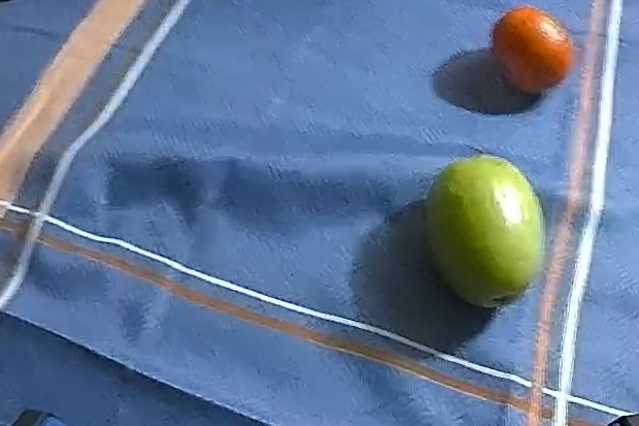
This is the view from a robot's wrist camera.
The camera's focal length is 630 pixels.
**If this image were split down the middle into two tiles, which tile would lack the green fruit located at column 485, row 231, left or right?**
left

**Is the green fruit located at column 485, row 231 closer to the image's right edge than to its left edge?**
yes

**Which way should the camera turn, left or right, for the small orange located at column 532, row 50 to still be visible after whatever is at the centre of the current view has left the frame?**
right

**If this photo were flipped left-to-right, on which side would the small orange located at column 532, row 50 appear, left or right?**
left

